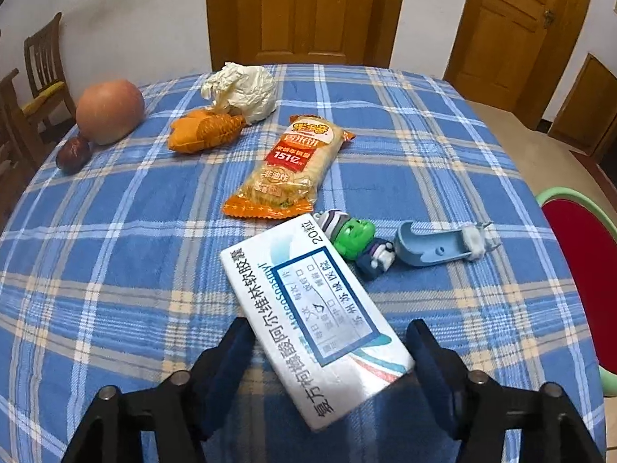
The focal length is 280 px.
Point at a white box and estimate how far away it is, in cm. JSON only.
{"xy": [332, 350], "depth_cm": 10.2}
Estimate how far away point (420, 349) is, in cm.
9.9
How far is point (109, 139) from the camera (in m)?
0.186
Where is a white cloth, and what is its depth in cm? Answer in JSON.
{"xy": [242, 90], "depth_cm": 18.1}
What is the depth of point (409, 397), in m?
0.109
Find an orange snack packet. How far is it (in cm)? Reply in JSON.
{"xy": [280, 189], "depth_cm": 15.1}
